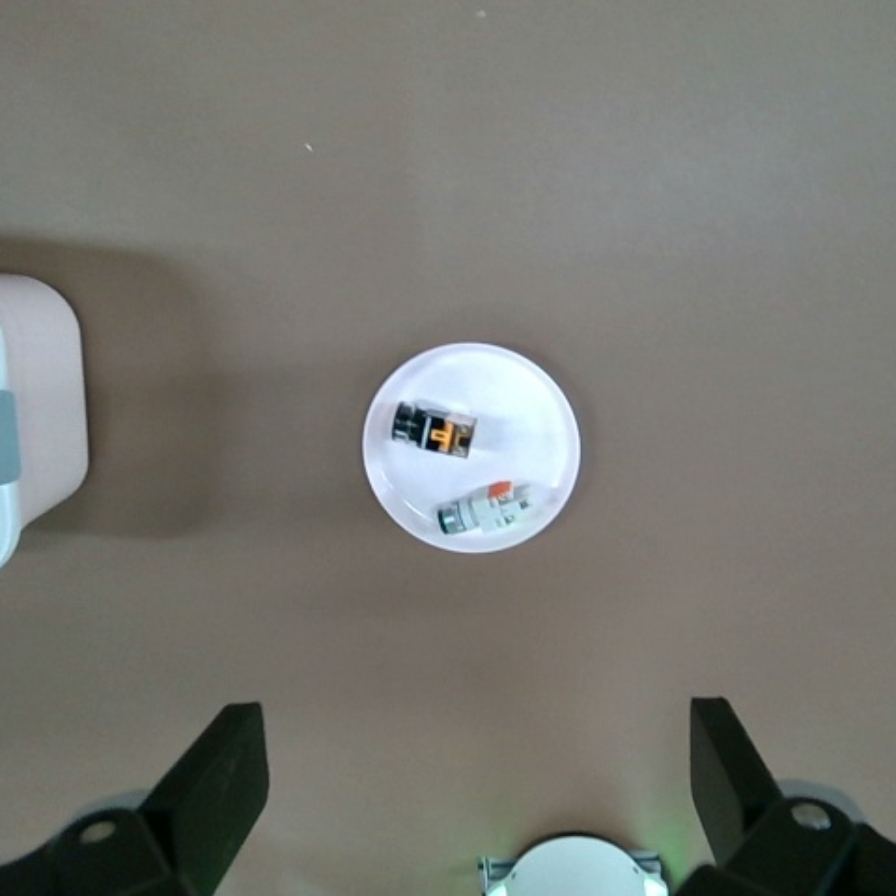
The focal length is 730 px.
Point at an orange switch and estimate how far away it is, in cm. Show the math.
Pixel: (437, 435)
Opposite edges: (395, 422), (471, 438)
Apparent span = √((471 − 395)² + (438 − 422)²) = 78 px
Physical span ≈ 6.6 cm
Depth = focal length × physical span ÷ apparent span = 730 × 6.6 ÷ 78 = 61.8 cm
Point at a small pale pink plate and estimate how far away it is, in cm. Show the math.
Pixel: (542, 402)
Opposite edges: (363, 448), (581, 448)
Apparent span = 581 − 363 = 218 px
Physical span ≈ 18.7 cm
Depth = focal length × physical span ÷ apparent span = 730 × 18.7 ÷ 218 = 62.6 cm
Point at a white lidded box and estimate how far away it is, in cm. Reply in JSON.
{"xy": [17, 374], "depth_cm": 49.8}
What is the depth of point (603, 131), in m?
0.565
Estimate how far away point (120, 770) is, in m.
0.729
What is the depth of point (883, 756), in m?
0.707
